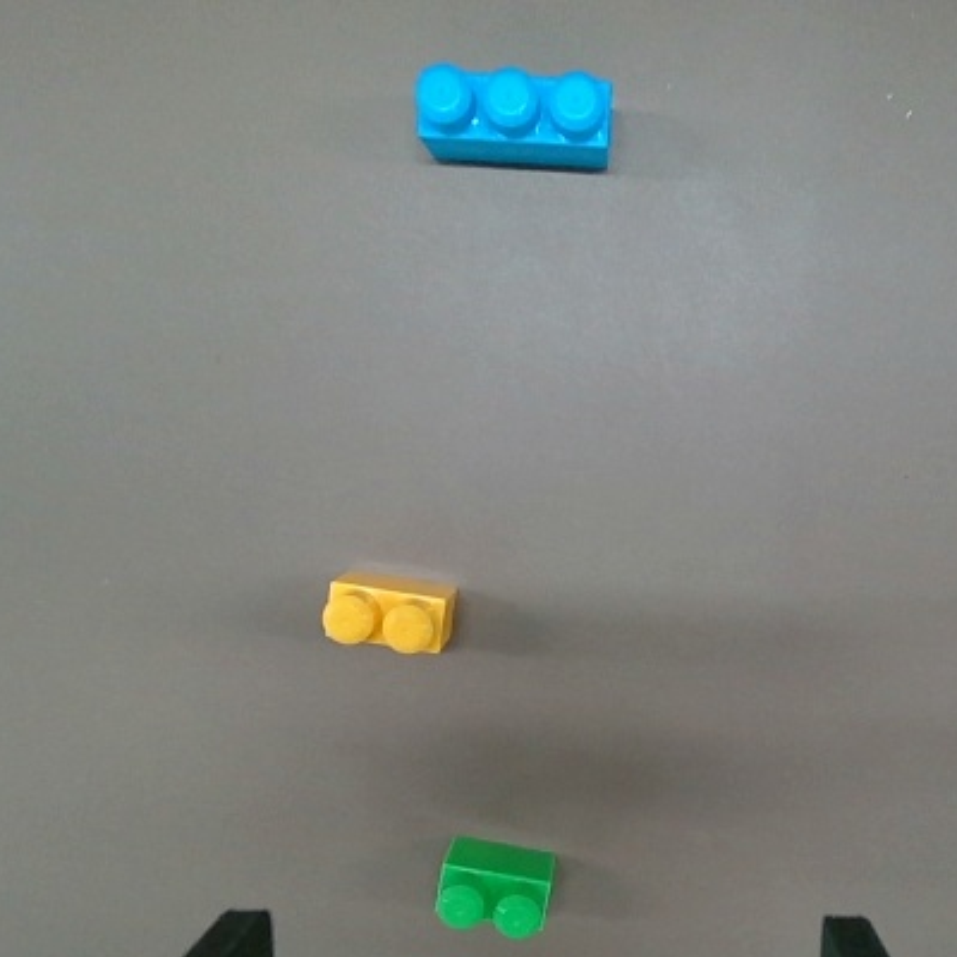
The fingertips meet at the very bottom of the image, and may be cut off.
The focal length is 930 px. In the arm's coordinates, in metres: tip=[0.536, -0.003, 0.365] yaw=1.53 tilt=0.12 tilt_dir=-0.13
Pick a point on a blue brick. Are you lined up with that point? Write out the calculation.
Blue brick: at (515, 116)
Going straight down, the gripper lands at: (599, 560)
Gap right in the image ~ -0.035 m
Gap up in the image ~ 0.225 m
Image right, in the arm's axes = (cos(yaw), sin(yaw)) = (cos(1.53), sin(1.53)) = (0.041, 0.999)
Image up, in the arm's axes = (-sin(yaw), cos(yaw)) = (-0.999, 0.041)
Move = gap right * image right + gap up * image up = -0.035 * (0.041, 0.999) + 0.225 * (-0.999, 0.041) = (-0.226, -0.026) m
New position = tip + move = (0.536, -0.003) + (-0.226, -0.026) = (0.310, -0.029) m
Length of the move = sqrt((-0.226)**2 + (-0.026)**2) = 0.227 m
Lined up (within 0.02 m)? 0.227 >= 0.02, so no
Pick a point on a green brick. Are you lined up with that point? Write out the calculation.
Green brick: at (496, 881)
Going straight down, the gripper lands at: (599, 560)
Gap right in the image ~ -0.061 m
Gap up in the image ~ -0.176 m
Image right, in the arm's axes = (cos(yaw), sin(yaw)) = (cos(1.53), sin(1.53)) = (0.041, 0.999)
Image up, in the arm's axes = (-sin(yaw), cos(yaw)) = (-0.999, 0.041)
Move = gap right * image right + gap up * image up = -0.061 * (0.041, 0.999) + (-0.176) * (-0.999, 0.041) = (0.173, -0.068) m
New position = tip + move = (0.536, -0.003) + (0.173, -0.068) = (0.709, -0.071) m
Length of the move = sqrt(0.173**2 + (-0.068)**2) = 0.186 m
Lined up (within 0.02 m)? 0.186 >= 0.02, so no
